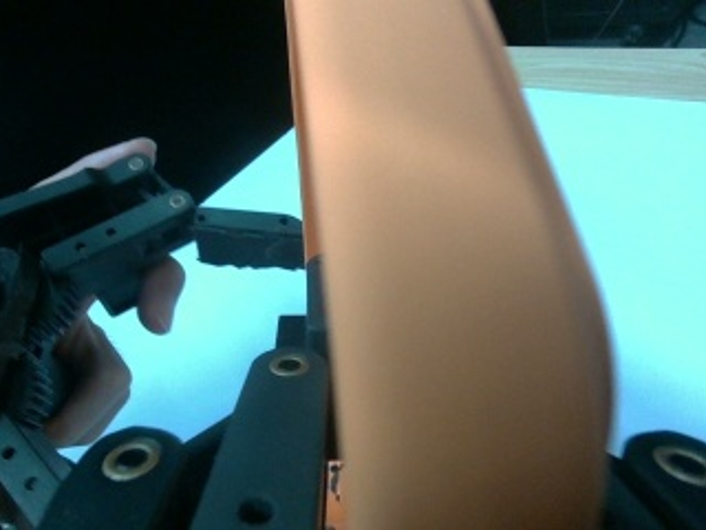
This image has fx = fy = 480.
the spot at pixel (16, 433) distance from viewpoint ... 11 cm
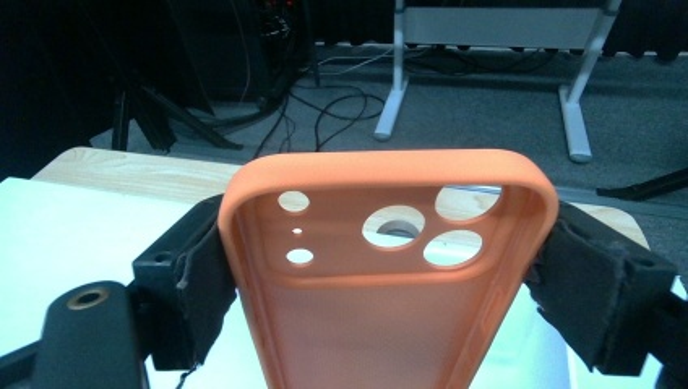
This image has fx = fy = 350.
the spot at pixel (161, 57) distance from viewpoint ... 137 cm
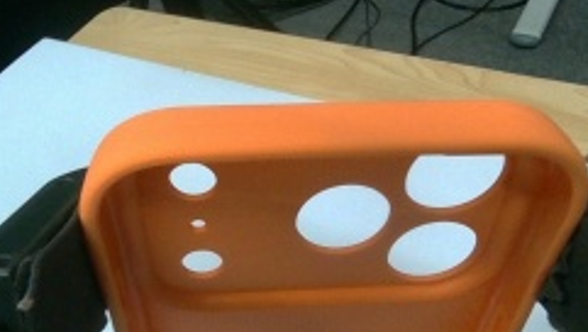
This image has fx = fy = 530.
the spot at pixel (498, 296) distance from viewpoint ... 9 cm
